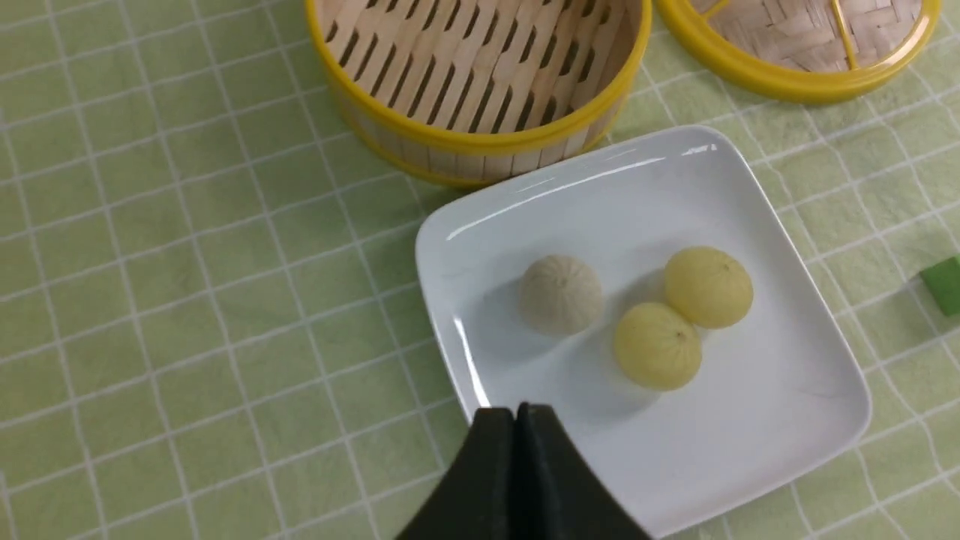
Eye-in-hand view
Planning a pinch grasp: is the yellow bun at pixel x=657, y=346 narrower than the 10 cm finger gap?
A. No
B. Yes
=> B. Yes
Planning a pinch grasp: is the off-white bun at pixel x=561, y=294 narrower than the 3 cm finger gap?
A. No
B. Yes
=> A. No
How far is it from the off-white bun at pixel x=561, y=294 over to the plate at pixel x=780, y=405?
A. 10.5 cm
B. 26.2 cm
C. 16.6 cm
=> C. 16.6 cm
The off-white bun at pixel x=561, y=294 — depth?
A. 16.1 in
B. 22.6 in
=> A. 16.1 in
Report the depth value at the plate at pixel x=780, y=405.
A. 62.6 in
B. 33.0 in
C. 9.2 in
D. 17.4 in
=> D. 17.4 in
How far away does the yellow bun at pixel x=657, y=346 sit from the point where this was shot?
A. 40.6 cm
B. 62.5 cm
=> A. 40.6 cm
